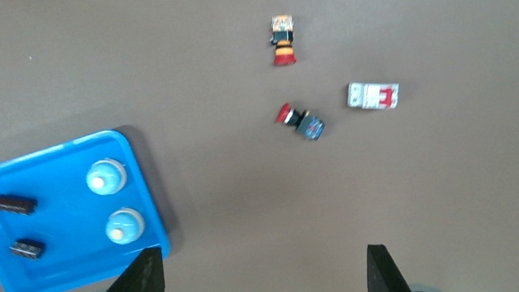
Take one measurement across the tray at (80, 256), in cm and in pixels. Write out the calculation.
True span ≈ 26.3 cm
Edge pixels: (48, 148), (91, 282)
Span in pixels = √((91 − 48)² + (282 − 148)²) = 141 px
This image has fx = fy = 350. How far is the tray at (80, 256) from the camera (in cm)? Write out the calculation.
Depth = focal length × true span ÷ span in pixels = 350 × 26.3 ÷ 141 = 65.3 cm
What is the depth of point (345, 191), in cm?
64.1
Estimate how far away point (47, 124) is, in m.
0.629
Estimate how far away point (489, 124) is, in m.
0.616
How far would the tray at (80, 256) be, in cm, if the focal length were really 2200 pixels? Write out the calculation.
Depth = focal length × true span ÷ span in pixels = 2200 × 26.3 ÷ 141 = 410.4 cm
